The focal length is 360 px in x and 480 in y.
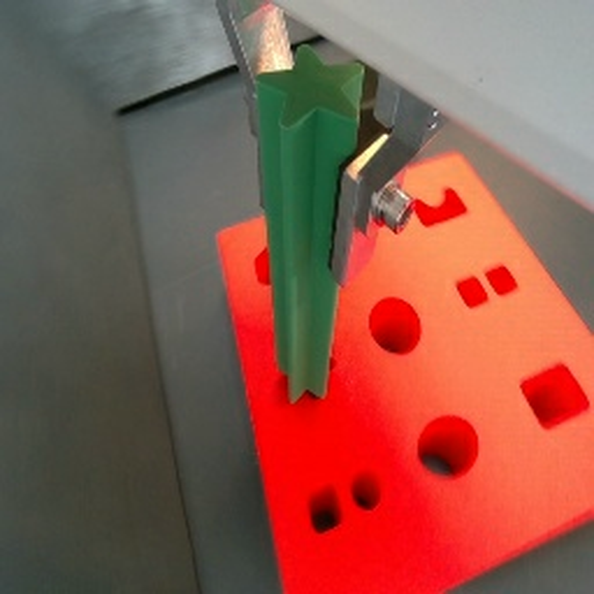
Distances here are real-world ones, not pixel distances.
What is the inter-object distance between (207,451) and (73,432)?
91mm

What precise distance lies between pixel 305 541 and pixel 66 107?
1.379 feet

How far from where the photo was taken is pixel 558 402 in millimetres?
241

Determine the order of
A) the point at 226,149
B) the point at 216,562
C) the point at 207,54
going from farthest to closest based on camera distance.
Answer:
the point at 207,54, the point at 226,149, the point at 216,562

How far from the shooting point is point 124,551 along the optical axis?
208 mm

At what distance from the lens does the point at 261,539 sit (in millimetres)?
243

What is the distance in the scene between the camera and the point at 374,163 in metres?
0.105

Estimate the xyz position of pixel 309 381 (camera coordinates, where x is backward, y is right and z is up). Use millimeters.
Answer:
(-218, 12, -37)

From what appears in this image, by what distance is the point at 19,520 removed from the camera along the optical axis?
7.14 inches

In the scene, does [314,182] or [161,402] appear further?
[161,402]

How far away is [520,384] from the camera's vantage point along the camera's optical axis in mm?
230

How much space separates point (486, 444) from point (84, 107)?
1.583 feet

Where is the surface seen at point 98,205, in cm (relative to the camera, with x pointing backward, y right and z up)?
(-35.4, -18.8, 6.9)

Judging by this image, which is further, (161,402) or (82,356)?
(161,402)

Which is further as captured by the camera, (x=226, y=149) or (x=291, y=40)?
(x=291, y=40)

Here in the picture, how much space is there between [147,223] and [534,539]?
380 mm

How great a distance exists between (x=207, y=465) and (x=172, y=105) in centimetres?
38.1

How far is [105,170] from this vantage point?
392mm

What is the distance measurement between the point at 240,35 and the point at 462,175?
0.874 feet

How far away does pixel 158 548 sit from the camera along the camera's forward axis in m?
0.223

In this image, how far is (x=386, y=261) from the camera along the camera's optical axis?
281 mm

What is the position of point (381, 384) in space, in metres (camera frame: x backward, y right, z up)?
(-0.235, 0.059, -0.041)

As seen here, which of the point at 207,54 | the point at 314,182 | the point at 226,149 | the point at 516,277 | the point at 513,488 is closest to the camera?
the point at 314,182
